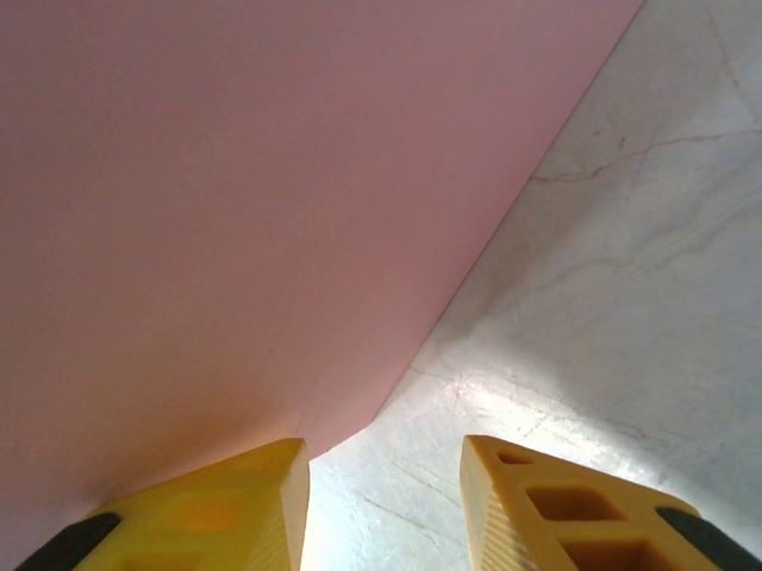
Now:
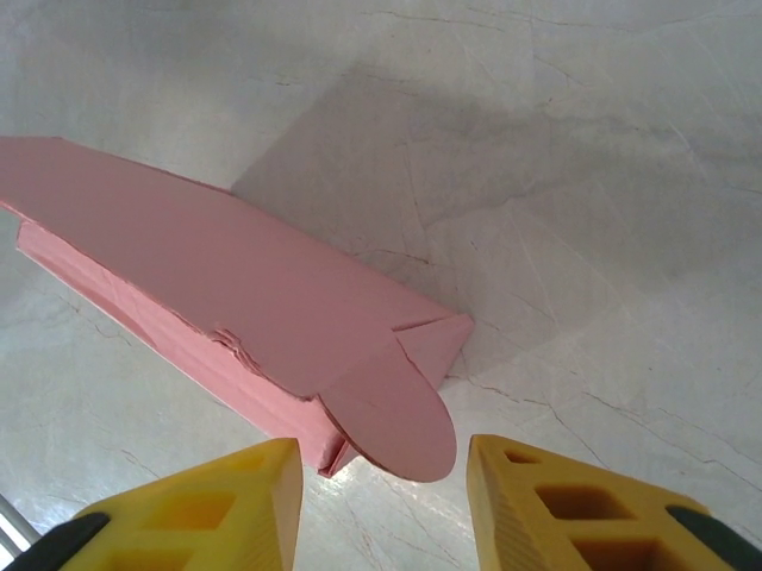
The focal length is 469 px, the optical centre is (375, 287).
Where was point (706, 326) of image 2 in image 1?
out of view
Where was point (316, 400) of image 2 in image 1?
moved
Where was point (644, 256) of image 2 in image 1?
out of view
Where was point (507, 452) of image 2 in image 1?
on the gripper
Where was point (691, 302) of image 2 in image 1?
out of view
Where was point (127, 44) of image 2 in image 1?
out of view
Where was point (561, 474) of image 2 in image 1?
on the gripper
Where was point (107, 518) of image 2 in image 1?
on the gripper
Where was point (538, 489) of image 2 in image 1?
on the gripper
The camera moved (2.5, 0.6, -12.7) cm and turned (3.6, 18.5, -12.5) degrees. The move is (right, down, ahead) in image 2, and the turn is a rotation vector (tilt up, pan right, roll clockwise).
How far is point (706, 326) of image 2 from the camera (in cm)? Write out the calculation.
In image 1: out of view, so can't triangulate
Depth by eye ≈ 17.9 cm
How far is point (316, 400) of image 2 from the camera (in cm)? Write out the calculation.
In image 1: it moved, so can't triangulate
Depth by eye ≈ 8.5 cm
